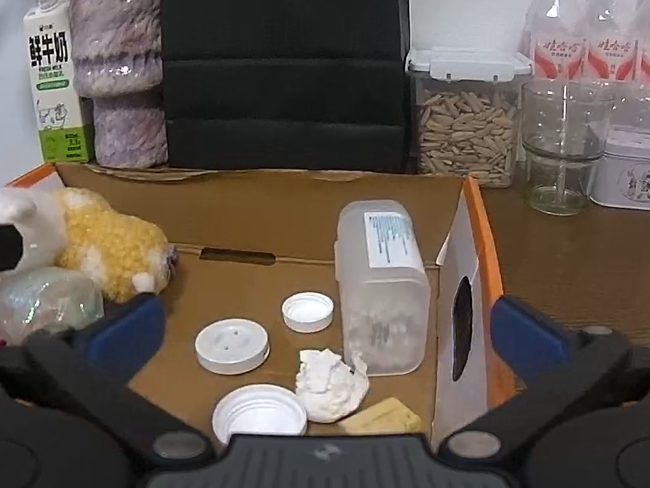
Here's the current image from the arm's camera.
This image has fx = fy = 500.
Q1. How broad is the tissue @ (x=330, y=390)?
A. 6.4 cm
B. 12.1 cm
C. 3.4 cm
D. 22.9 cm
A1. C.

Q2. Find the depth of the cardboard box.
A. 126.6 cm
B. 36.1 cm
C. 67.6 cm
A2. B.

Q3. Estimate the camera's range to the tissue @ (x=330, y=390).
A. 43.3 cm
B. 21.6 cm
C. 86.9 cm
D. 10.7 cm
A3. B.

